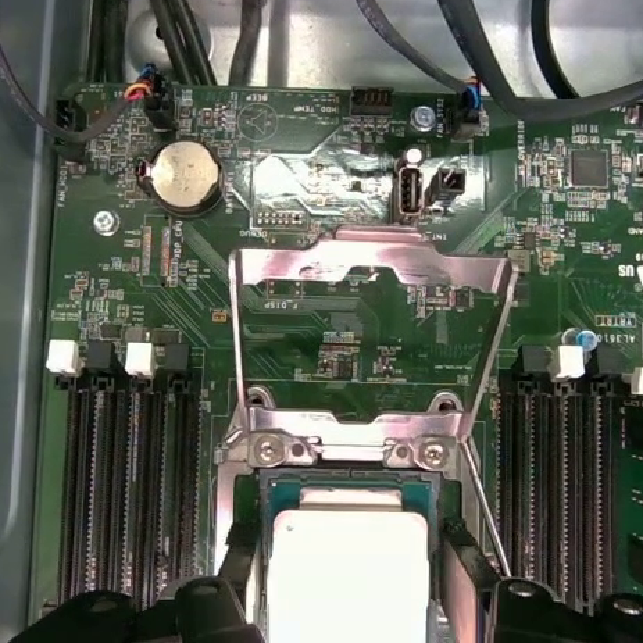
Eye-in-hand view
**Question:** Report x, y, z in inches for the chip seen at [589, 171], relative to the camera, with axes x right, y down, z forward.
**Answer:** (3.3, -1.7, 6.6)

